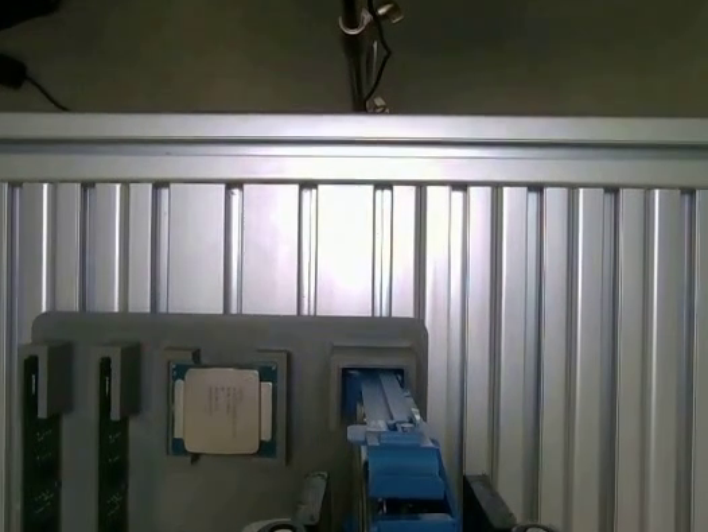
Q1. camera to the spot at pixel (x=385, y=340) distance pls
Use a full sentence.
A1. The spot at pixel (x=385, y=340) has a depth from the camera of 10.6 inches.

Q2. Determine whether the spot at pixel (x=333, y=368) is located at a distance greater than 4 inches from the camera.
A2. Yes

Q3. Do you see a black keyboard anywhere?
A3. No

